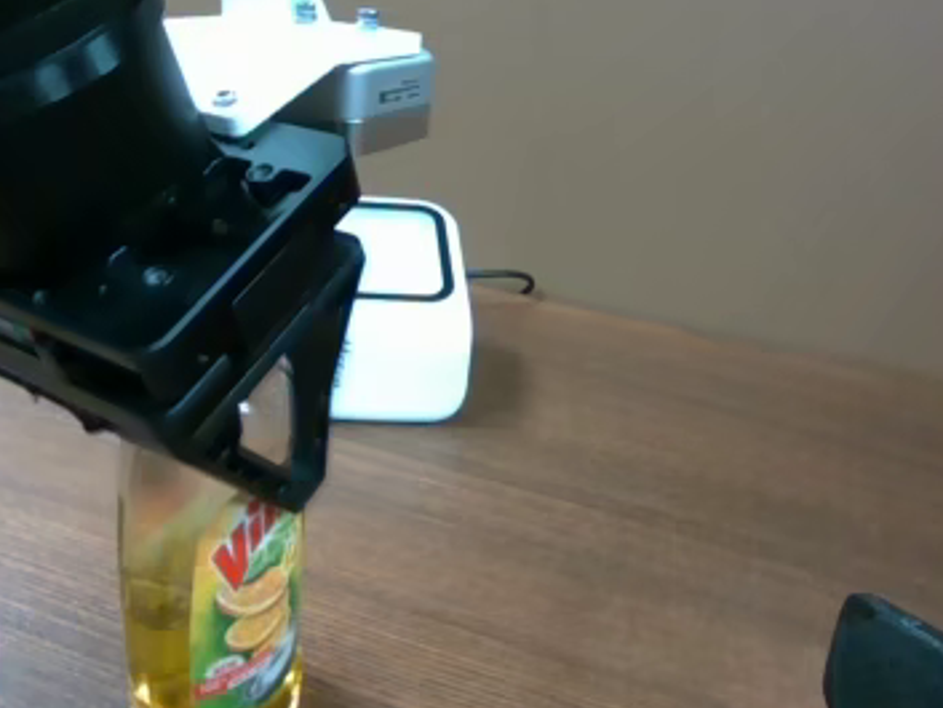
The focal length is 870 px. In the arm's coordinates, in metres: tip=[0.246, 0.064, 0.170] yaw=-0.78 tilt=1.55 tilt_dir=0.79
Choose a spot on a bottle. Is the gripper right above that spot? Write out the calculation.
Bottle: pixel (209, 543)
Spot straight below the gripper: below the image
Error right in the image ≈ -0.047 m
Error up in the image ≈ 0.116 m
Image right, in the arm's axes = (cos(yaw), sin(yaw)) = (cos(-0.78), sin(-0.78)) = (0.711, -0.703)
Image up, in the arm's axes = (-sin(yaw), cos(yaw)) = (0.703, 0.711)
Move = error right × image right + error up × image up = -0.047 × (0.711, -0.703) + 0.116 × (0.703, 0.711) = (0.048, 0.116) m
New position = tip + move = (0.246, 0.064) + (0.048, 0.116) = (0.294, 0.180) m
Length of the move = √(0.048² + 0.116²) = 0.126 m
Lined up (within 0.02 m)? 0.126 ≥ 0.02, so no
